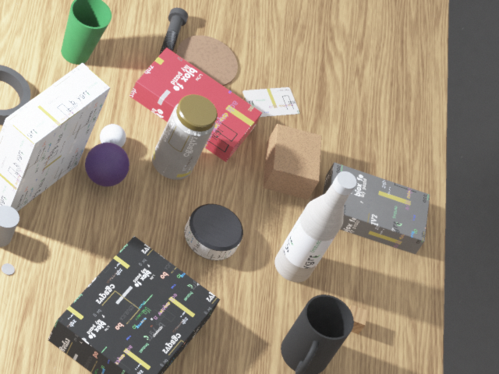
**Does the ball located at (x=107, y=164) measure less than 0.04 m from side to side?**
No.

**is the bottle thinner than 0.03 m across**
No.

